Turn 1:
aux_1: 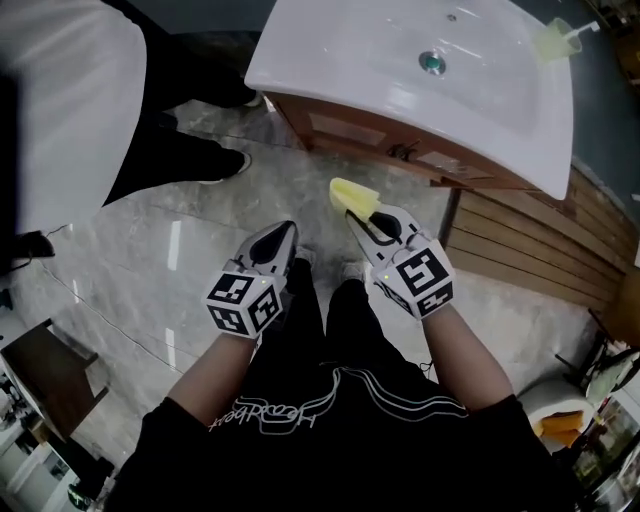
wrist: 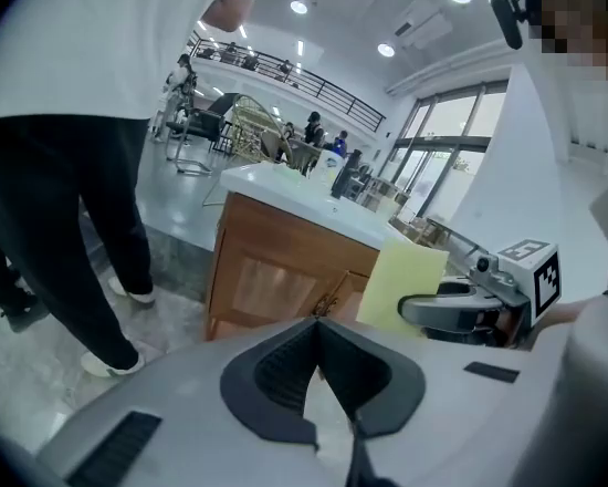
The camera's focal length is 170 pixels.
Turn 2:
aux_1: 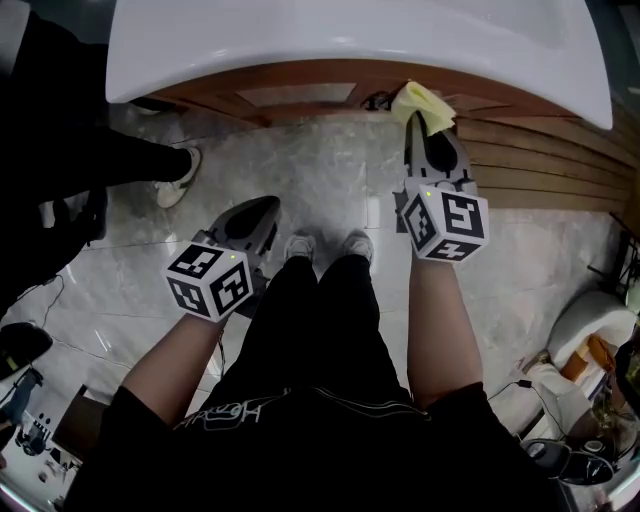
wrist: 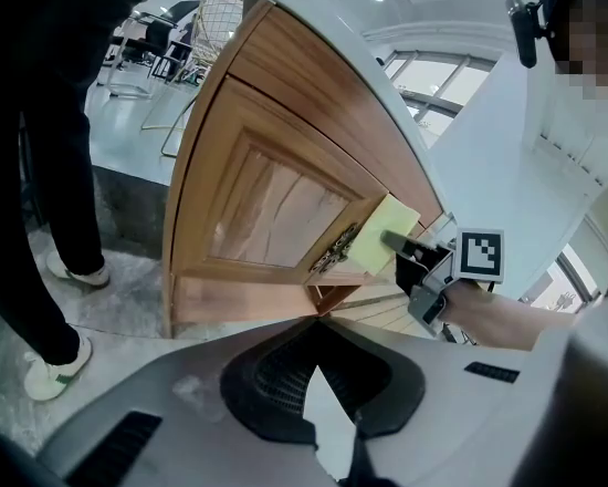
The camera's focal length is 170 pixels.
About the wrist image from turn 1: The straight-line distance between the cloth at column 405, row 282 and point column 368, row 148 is 254 inches.
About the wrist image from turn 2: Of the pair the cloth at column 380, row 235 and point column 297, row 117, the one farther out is the cloth at column 380, row 235.
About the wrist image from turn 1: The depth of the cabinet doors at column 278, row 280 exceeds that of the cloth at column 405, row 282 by 9 inches.
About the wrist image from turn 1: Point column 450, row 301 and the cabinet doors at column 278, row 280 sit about 13 inches from each other.
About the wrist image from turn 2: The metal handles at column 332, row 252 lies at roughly 13 inches from the camera.
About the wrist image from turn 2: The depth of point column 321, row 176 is 8 inches.
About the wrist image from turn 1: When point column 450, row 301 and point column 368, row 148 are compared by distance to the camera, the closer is point column 450, row 301.
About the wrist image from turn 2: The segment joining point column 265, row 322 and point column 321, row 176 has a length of 26 inches.
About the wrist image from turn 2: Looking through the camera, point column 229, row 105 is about 5 inches away.
